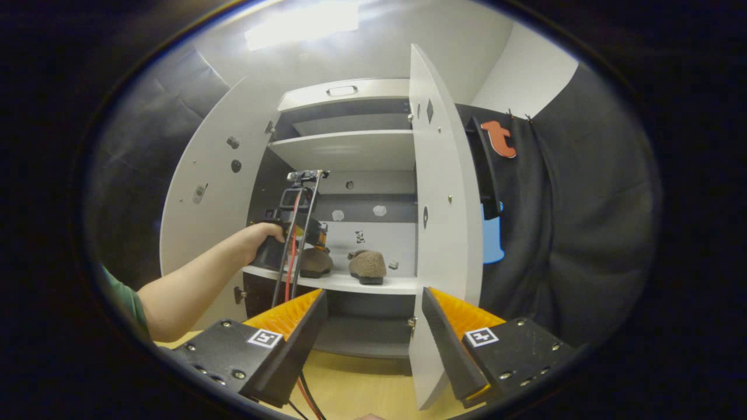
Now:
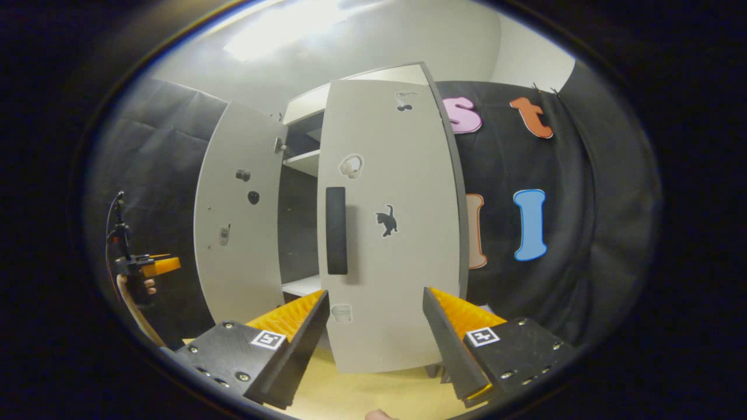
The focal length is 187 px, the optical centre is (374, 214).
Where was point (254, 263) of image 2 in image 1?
[219, 231]
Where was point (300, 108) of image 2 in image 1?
[294, 100]
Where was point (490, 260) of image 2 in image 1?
hidden
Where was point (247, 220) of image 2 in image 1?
[224, 185]
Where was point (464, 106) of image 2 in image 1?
hidden
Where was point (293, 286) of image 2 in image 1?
[256, 268]
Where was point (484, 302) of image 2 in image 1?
hidden
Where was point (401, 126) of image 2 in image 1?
moved
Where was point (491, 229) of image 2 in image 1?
hidden
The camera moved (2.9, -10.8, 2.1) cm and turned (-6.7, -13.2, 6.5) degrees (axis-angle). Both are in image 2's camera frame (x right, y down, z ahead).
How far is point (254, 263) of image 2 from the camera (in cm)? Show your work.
In image 1: (219, 231)
Lens distortion: too large to triangulate
Depth ≈ 40.7 cm
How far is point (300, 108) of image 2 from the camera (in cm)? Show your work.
In image 1: (294, 100)
Lens distortion: too large to triangulate
Depth ≈ 52.0 cm
